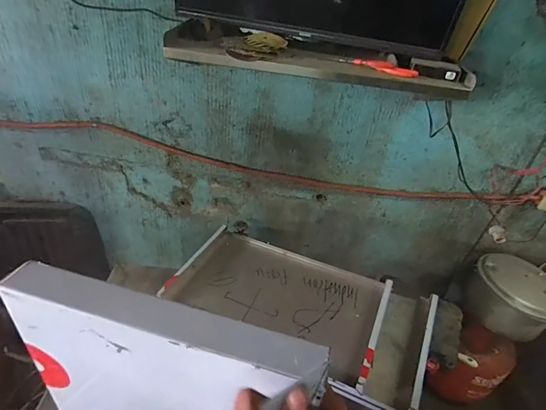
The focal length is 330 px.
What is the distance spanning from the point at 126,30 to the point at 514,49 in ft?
3.837

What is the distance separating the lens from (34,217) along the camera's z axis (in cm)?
154.6

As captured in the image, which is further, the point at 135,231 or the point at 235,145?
the point at 135,231

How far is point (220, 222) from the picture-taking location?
1.476 metres

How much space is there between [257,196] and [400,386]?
88.5 centimetres

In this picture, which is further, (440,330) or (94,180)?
(94,180)

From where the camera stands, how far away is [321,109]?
1.162 metres

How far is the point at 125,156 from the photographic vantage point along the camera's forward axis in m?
1.344

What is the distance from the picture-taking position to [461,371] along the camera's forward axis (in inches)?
54.91

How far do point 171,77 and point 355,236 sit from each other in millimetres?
927

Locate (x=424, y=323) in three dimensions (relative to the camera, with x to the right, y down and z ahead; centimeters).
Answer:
(33.6, 26.2, 74.2)

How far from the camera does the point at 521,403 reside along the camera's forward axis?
1.331 m

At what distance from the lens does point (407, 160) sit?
122.3 cm

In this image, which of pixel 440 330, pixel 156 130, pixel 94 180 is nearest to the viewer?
pixel 440 330

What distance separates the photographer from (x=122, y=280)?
0.937 m

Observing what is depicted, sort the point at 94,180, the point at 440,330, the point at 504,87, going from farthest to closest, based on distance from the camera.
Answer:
1. the point at 94,180
2. the point at 440,330
3. the point at 504,87

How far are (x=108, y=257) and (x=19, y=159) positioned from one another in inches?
22.67

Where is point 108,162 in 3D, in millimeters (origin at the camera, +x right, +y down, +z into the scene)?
(-674, -175, 1367)

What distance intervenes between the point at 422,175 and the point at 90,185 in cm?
135.4

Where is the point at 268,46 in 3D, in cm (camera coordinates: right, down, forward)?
(-1.2, -38.6, 81.6)

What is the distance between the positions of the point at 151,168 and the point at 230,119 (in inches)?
16.08

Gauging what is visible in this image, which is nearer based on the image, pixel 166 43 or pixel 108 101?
pixel 166 43

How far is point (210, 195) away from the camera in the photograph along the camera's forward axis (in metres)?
1.409
